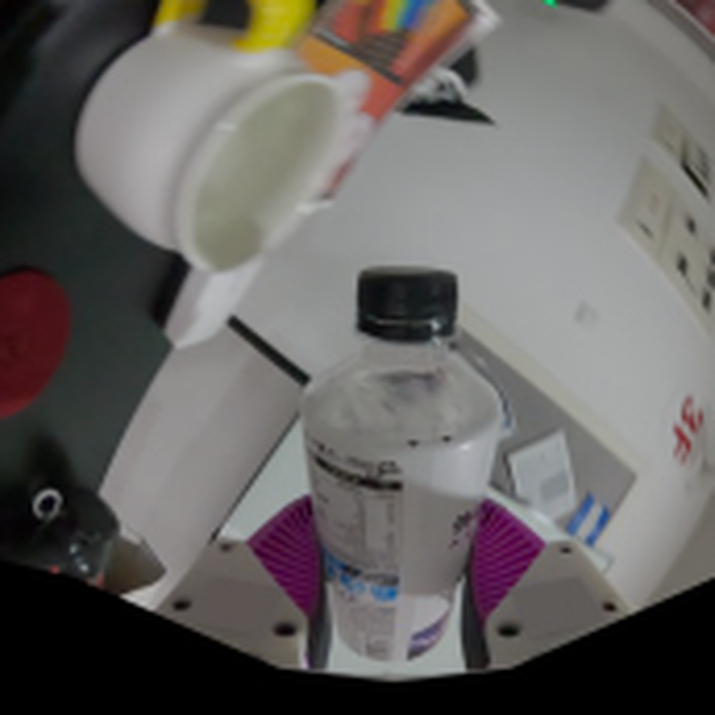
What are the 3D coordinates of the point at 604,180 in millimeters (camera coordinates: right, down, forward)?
(971, -716, 1074)

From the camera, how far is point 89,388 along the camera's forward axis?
21.0 cm

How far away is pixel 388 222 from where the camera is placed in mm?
1058

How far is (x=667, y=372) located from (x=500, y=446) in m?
0.81

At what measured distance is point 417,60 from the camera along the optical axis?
0.26m

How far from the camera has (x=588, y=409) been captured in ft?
3.35

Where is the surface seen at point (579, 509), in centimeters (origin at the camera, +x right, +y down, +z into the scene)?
(75.2, 53.4, 100.3)

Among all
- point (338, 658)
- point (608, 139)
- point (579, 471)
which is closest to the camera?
point (338, 658)

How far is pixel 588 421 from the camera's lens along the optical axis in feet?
3.34

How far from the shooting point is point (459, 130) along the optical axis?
1078 mm

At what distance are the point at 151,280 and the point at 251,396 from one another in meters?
0.84

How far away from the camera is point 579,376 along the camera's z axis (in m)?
1.04

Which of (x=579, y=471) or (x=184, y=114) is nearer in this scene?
(x=184, y=114)

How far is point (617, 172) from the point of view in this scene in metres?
1.08

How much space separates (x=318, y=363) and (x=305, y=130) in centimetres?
91.7

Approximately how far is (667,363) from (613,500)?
1.928 feet

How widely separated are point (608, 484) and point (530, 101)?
1540mm

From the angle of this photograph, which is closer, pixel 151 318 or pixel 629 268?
pixel 151 318

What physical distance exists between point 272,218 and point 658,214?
171.5cm

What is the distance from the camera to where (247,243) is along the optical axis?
142mm

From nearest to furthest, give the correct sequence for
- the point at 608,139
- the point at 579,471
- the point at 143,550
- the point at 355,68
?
the point at 355,68 < the point at 143,550 < the point at 579,471 < the point at 608,139

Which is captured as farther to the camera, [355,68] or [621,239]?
[621,239]

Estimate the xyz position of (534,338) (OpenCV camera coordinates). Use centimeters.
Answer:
(55.1, -5.8, 104.6)
